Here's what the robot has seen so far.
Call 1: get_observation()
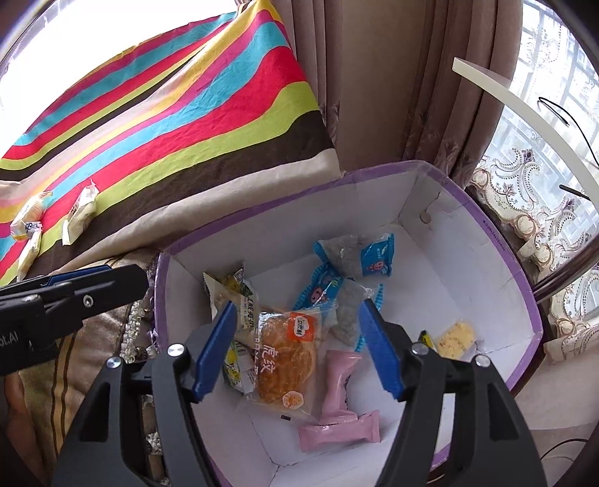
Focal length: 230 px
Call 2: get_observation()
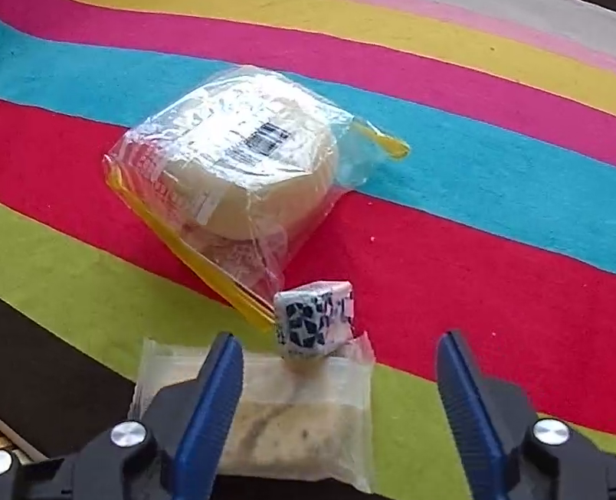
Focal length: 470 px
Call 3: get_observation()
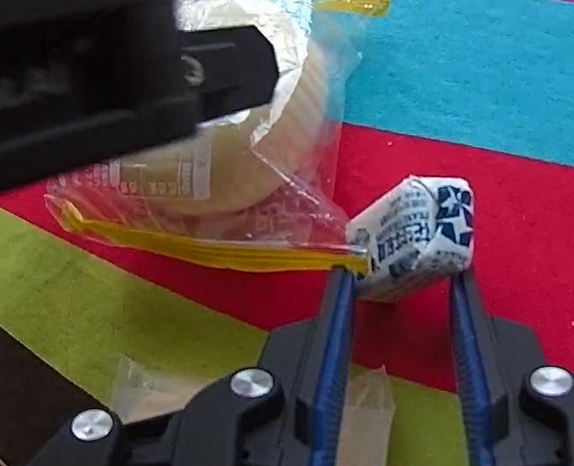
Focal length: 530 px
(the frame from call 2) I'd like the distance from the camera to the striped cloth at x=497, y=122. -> Estimated at 0.218 metres.
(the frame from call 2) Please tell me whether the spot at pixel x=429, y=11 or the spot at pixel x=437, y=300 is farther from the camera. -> The spot at pixel x=429, y=11 is farther.
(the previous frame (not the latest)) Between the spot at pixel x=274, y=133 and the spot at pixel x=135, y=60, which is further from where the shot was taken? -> Farther: the spot at pixel x=135, y=60
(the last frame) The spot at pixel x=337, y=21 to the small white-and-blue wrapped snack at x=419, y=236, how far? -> About 0.073 metres.
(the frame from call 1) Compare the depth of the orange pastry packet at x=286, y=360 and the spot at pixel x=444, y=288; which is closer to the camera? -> Closer: the orange pastry packet at x=286, y=360
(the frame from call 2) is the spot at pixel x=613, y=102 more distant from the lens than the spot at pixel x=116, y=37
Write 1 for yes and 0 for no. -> 0
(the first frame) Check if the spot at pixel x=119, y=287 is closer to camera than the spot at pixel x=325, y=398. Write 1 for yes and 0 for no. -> 1
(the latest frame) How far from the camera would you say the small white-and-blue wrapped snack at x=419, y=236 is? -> I'd say 0.110 metres.
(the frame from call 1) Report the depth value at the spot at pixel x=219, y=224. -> Its depth is about 0.195 metres.
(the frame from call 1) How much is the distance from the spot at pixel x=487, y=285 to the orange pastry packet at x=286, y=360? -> I'd say 0.232 metres.
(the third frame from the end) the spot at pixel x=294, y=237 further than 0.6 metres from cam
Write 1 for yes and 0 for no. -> 0
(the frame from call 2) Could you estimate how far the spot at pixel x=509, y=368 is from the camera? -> Roughly 0.155 metres.
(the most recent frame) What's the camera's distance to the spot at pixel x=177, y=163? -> Maybe 0.124 metres.
